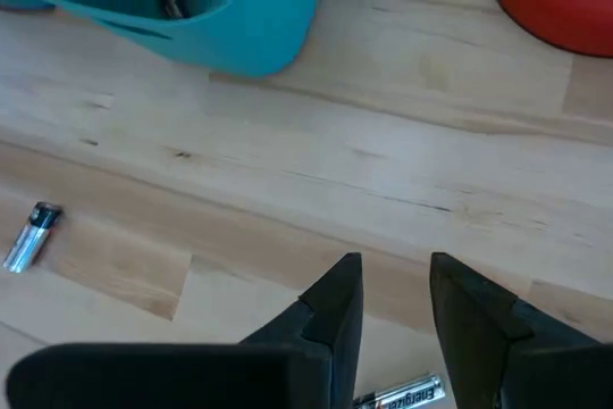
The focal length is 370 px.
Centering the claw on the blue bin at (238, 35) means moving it 67 mm to the left and 71 mm up.
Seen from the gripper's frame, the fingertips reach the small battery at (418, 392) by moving 19 mm to the right, 94 mm down and 44 mm forward.
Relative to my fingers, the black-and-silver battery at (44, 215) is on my left.
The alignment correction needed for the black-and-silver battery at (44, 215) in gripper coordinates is 222 mm to the left and 35 mm down.
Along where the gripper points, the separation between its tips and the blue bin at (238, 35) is 95 mm.
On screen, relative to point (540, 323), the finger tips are higher.
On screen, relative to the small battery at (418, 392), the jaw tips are higher.
